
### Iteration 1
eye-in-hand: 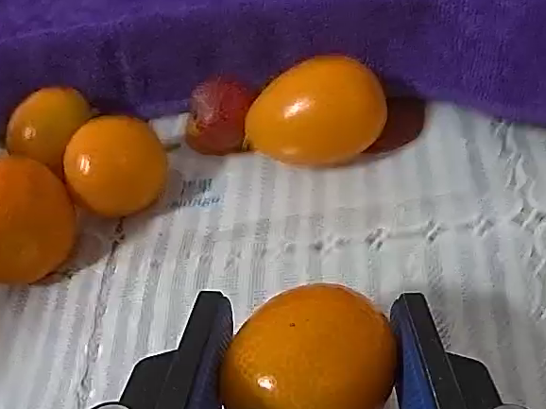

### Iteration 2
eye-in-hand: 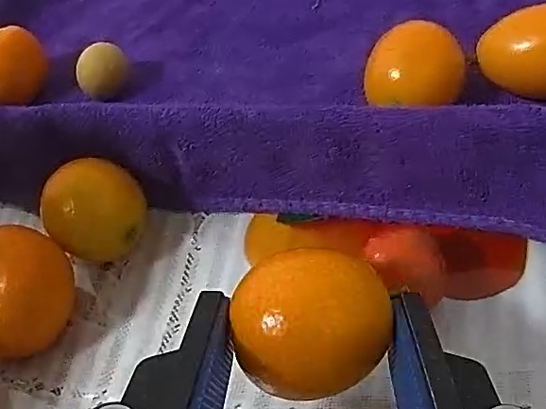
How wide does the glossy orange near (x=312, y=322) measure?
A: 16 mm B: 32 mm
B: 32 mm

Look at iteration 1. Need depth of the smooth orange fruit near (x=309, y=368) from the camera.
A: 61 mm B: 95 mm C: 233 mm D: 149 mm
B: 95 mm

